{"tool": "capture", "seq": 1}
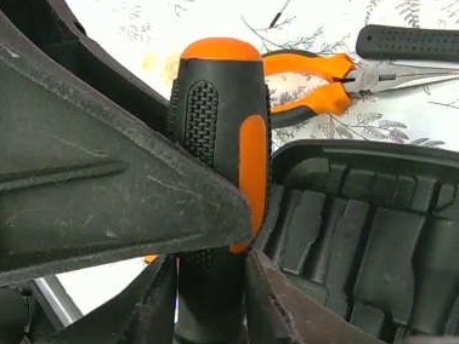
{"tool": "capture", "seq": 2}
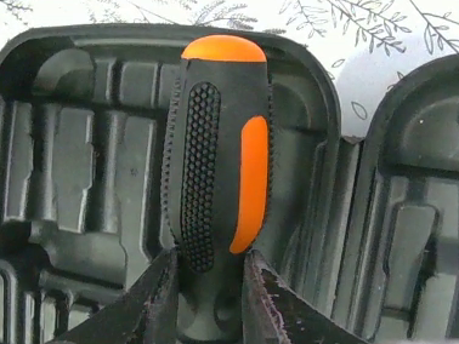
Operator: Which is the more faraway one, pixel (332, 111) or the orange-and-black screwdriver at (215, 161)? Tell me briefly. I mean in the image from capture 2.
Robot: I'd go with pixel (332, 111).
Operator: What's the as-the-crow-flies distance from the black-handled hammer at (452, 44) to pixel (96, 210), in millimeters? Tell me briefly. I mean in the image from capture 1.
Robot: The distance is about 246mm.
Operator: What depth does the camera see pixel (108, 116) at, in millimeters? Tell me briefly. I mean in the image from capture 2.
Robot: It's roughly 190mm from the lens.
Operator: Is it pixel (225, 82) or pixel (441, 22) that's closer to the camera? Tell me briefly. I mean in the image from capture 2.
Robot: It looks like pixel (225, 82) is nearer.
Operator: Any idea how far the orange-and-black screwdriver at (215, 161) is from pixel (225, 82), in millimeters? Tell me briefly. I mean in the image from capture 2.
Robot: 20mm
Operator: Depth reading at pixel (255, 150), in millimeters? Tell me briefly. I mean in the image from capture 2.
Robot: It's 124mm away.
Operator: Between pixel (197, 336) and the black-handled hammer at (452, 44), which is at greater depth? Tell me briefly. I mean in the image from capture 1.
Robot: The black-handled hammer at (452, 44) is more distant.
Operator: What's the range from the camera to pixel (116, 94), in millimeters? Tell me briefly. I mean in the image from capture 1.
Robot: Roughly 152mm.
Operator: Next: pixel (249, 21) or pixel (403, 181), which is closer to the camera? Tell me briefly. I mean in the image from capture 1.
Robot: Should be pixel (403, 181).
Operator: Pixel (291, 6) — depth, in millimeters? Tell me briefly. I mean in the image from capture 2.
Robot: Estimated at 189mm.
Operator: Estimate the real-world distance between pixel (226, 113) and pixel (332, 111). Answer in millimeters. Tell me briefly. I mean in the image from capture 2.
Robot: Straight line: 50mm.
